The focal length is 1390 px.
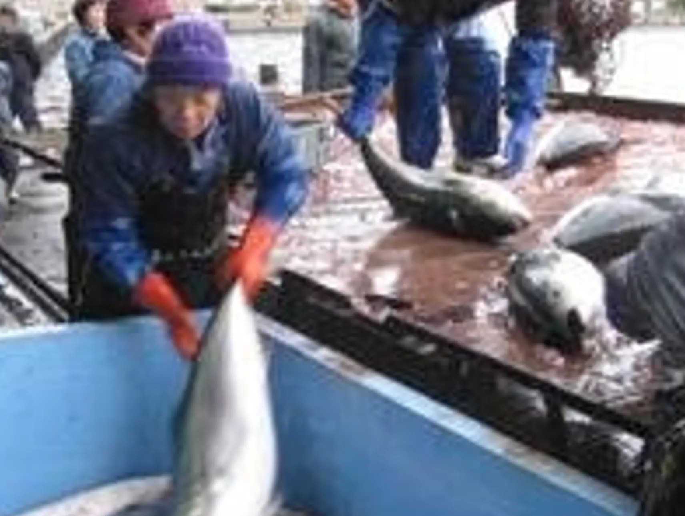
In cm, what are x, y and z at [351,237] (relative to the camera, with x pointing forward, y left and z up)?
(591, -4, 9)

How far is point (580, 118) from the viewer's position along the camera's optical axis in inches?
382

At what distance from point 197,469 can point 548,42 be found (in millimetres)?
3933

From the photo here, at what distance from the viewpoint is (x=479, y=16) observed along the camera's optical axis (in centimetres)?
658

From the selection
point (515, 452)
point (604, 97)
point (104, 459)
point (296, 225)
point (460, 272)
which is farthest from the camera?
point (604, 97)

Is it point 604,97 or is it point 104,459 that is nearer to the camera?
point 104,459

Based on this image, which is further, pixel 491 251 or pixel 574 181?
pixel 574 181

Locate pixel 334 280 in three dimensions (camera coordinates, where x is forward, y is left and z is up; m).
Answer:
(4.94, 0.03, -0.08)

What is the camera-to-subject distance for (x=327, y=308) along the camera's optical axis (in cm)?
477

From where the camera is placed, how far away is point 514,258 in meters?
4.86

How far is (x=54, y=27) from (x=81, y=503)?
39.7 metres

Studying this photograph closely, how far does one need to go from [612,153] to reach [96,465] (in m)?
4.82

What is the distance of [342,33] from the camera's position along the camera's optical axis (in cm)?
1151

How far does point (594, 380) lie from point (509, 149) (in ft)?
11.2

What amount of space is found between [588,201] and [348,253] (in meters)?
1.09

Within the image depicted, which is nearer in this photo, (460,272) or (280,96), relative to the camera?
(460,272)

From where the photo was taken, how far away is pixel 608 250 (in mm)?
4915

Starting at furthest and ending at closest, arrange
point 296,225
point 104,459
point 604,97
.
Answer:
point 604,97, point 296,225, point 104,459

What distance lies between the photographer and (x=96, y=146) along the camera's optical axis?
395 centimetres

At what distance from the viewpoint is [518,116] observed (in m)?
6.84

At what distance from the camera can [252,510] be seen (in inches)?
128

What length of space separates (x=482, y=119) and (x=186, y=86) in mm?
3745

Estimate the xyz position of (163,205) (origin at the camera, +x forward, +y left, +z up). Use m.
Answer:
(4.18, 0.54, 0.16)
